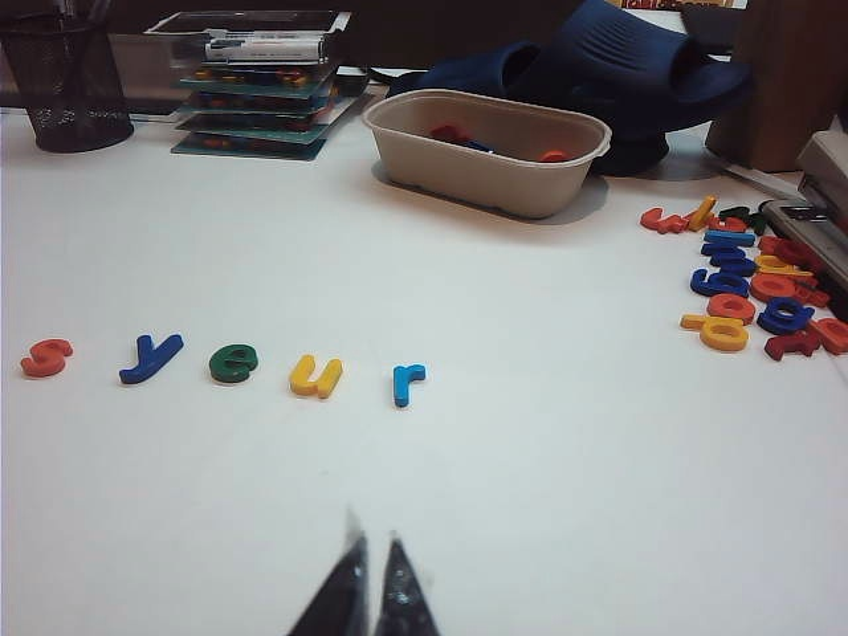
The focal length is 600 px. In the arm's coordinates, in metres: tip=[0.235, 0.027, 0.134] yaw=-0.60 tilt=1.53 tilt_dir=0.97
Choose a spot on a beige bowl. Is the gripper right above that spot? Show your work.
Beige bowl: at (482, 157)
Going straight down, the gripper lands: below the picture
Gap right in the picture ≈ 0.037 m
Gap up in the picture ≈ 0.349 m
Picture right, in the arm's axes = (cos(yaw), sin(yaw)) = (cos(-0.60), sin(-0.60)) = (0.825, -0.565)
Picture up, in the arm's axes = (-sin(yaw), cos(yaw)) = (0.565, 0.825)
Move = gap right × picture right + gap up × picture up = 0.037 × (0.825, -0.565) + 0.349 × (0.565, 0.825) = (0.228, 0.267) m
Target = tip + move = (0.235, 0.027) + (0.228, 0.267) = (0.463, 0.294) m
Length of the move = √(0.228² + 0.267²) = 0.351 m
Lined up (within 0.02 m)? 0.351 ≥ 0.02, so no
